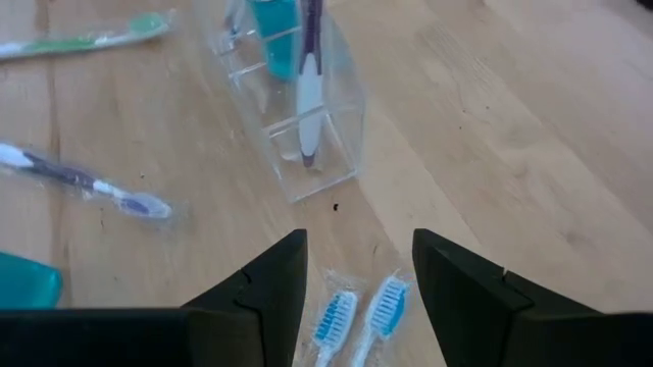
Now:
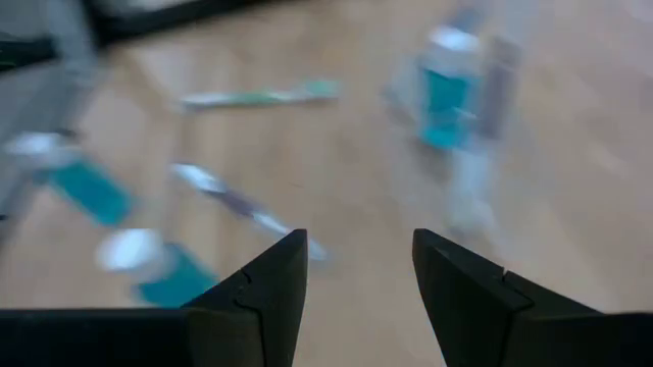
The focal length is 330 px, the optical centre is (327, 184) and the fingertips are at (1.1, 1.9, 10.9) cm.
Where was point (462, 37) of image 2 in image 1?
out of view
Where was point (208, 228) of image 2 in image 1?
[31, 211]
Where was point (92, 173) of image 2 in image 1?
out of view
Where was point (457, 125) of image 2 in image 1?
[293, 54]
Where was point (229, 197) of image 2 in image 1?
[52, 169]
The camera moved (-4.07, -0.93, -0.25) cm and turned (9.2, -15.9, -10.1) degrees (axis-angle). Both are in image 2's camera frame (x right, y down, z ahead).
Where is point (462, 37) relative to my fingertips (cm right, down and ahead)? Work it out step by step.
Match in image 1: out of view, so can't triangulate
Depth: about 20.5 cm
Right of the camera: about 8.5 cm
Down from the camera: about -9.3 cm
Offset = (right, down, depth) - fingertips = (8.5, -9.3, 20.5) - (1.1, 1.9, 10.9) = (7.4, -11.2, 9.6) cm
Is that point where the fingertips would close? no
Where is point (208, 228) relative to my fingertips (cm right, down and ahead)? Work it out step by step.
Match in image 1: (31, 211)
Lens distortion: small
Corrected for the turn = (31, 211) rotated by (-9.2, 15.9, 10.1) degrees = (159, 219)
Disparity in x = 159 - 208 = -49 px
Pixels from centre = 159 - 327 = -168 px
Depth = (focal length * move right - pixels from centre * move ahead) / disparity = (330 * (-4.07) - (-168) * (-0.25)) / (-49) = (-1343.1 - 42) / (-49) = -1385.1 / (-49) = 28.3 cm
Right of the camera = (x - centre x) * depth / focal length = (208 - 327) * 28.3 / 330 = -10.2 cm
Down from the camera = (y - centre y) * depth / focal length = (228 - 184) * 28.3 / 330 = 3.8 cm
Offset = (right, down, depth) - fingertips = (-10.2, 3.8, 28.3) - (1.1, 1.9, 10.9) = (-11.3, 1.9, 17.4) cm
Is that point where the fingertips would close? no
